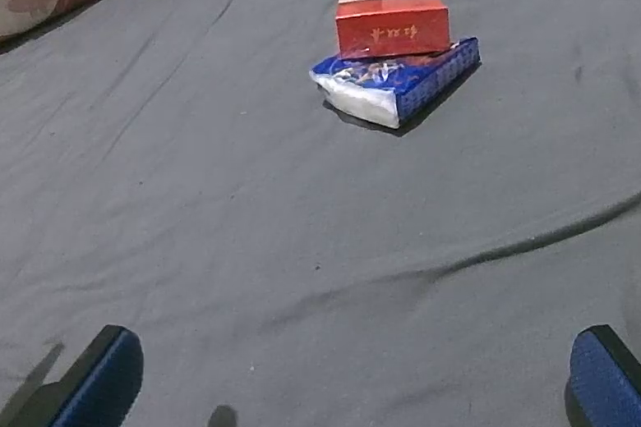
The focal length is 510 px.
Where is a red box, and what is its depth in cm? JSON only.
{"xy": [393, 20], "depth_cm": 23.8}
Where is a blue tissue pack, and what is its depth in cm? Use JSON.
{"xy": [399, 80], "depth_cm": 22.8}
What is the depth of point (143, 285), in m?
0.194
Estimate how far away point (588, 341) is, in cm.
10.4
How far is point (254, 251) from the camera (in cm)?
19.7
